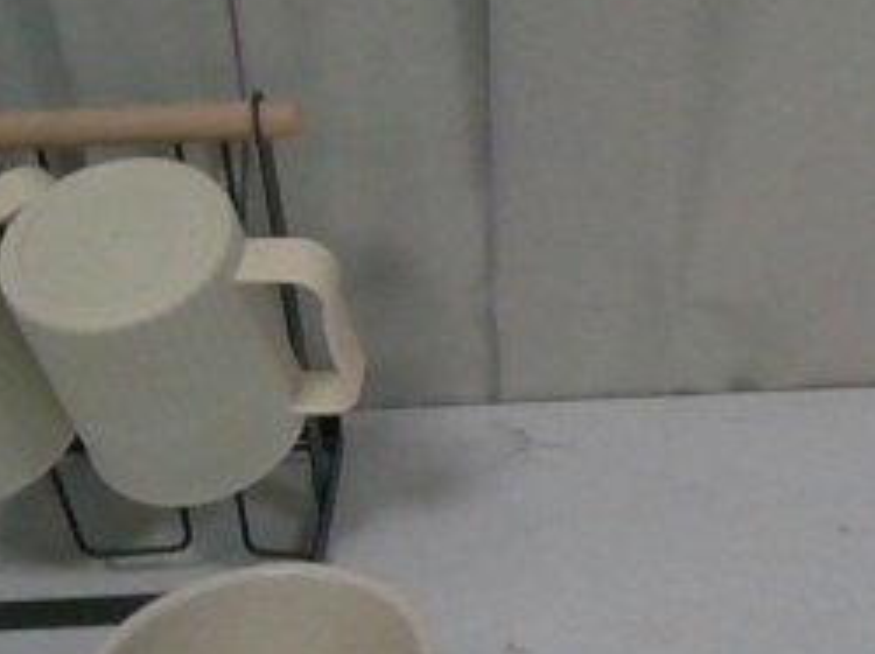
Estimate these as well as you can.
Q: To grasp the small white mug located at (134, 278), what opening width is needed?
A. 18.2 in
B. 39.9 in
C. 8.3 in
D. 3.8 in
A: D
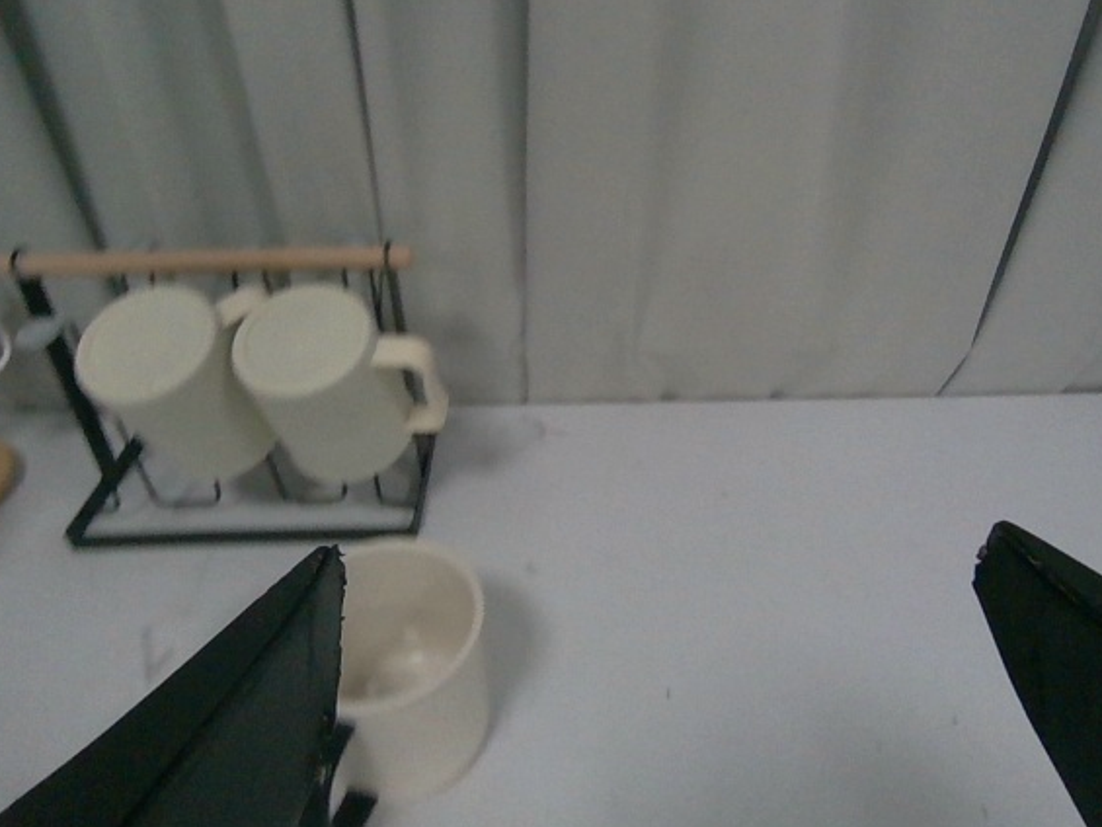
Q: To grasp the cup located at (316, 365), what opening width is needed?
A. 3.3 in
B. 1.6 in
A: A
